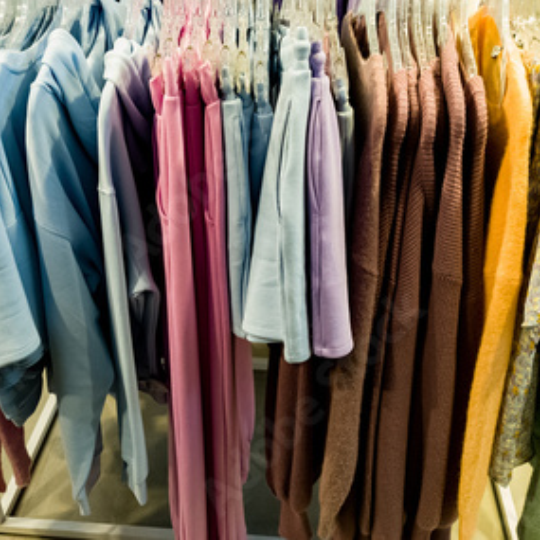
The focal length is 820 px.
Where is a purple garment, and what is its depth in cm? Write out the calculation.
Location: (324, 220)
Endpoints: (317, 42), (332, 357)
Apparent span = √((332 − 317)² + (357 − 42)²) = 315 px
Physical span ≈ 37.7 cm
Depth = focal length × physical span / apparent span = 820 × 37.7 / 315 = 98.1 cm
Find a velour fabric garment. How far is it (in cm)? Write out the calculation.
Location: (72, 254)
Endpoints: (57, 31), (88, 512)
Apparent span = √((88 − 57)² + (512 − 31)²) = 482 px
Physical span ≈ 60.4 cm
Depth = focal length × physical span / apparent span = 820 × 60.4 / 482 = 102.8 cm
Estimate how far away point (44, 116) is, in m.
0.958
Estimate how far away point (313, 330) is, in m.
1.020
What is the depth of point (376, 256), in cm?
101.0
